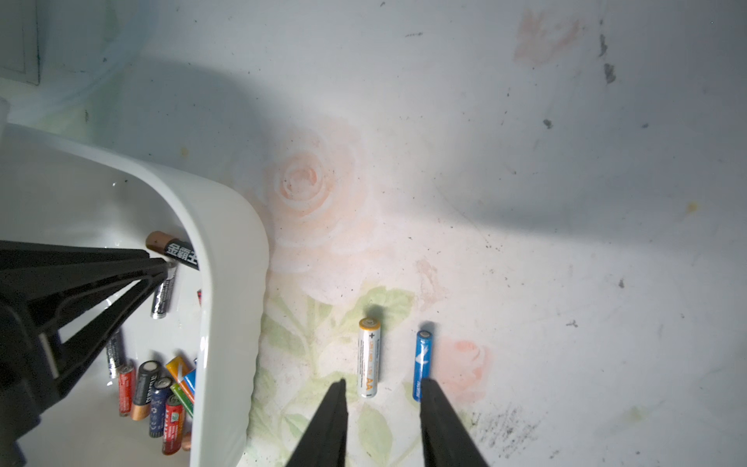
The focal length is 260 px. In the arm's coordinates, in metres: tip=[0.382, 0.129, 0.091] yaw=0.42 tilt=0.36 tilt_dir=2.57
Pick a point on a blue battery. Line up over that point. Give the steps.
Blue battery: at (422, 364)
Going straight down, the gripper lands at: (401, 301)
Gap right in the image: about 0.016 m
Gap up in the image: about -0.035 m
Image right, in the arm's axes = (cos(yaw), sin(yaw)) = (cos(0.42), sin(0.42)) = (0.913, 0.408)
Image up, in the arm's axes = (-sin(yaw), cos(yaw)) = (-0.408, 0.913)
Move = gap right * image right + gap up * image up = 0.016 * (0.913, 0.408) + (-0.035) * (-0.408, 0.913) = (0.029, -0.025) m
Goal = tip + move = (0.382, 0.129) + (0.029, -0.025) = (0.411, 0.104) m
Distance to move = sqrt(0.029^2 + (-0.025)^2) = 0.038 m
Already lined up (within 0.02 m)? 0.038 >= 0.02, so no
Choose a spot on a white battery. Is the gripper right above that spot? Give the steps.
White battery: at (370, 355)
Going straight down, the gripper lands at: (401, 301)
Gap right in the image: about -0.018 m
Gap up in the image: about -0.031 m
Image right, in the arm's axes = (cos(yaw), sin(yaw)) = (cos(0.42), sin(0.42)) = (0.913, 0.408)
Image up, in the arm's axes = (-sin(yaw), cos(yaw)) = (-0.408, 0.913)
Move = gap right * image right + gap up * image up = -0.018 * (0.913, 0.408) + (-0.031) * (-0.408, 0.913) = (-0.004, -0.036) m
Goal = tip + move = (0.382, 0.129) + (-0.004, -0.036) = (0.378, 0.093) m
Distance to move = sqrt((-0.004)^2 + (-0.036)^2) = 0.036 m
Lined up (within 0.02 m)? 0.036 >= 0.02, so no
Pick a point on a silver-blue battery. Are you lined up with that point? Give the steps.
Silver-blue battery: at (163, 295)
Going straight down, the gripper lands at: (401, 301)
Gap right in the image: about -0.186 m
Gap up in the image: about -0.010 m (measured parallel to the ground, though from here the point appears above the landing spot)
Image right, in the arm's axes = (cos(yaw), sin(yaw)) = (cos(0.42), sin(0.42)) = (0.913, 0.408)
Image up, in the arm's axes = (-sin(yaw), cos(yaw)) = (-0.408, 0.913)
Move = gap right * image right + gap up * image up = -0.186 * (0.913, 0.408) + (-0.010) * (-0.408, 0.913) = (-0.166, -0.085) m
Goal = tip + move = (0.382, 0.129) + (-0.166, -0.085) = (0.216, 0.044) m
Distance to move = sqrt((-0.166)^2 + (-0.085)^2) = 0.186 m
Lined up (within 0.02 m)? 0.186 >= 0.02, so no
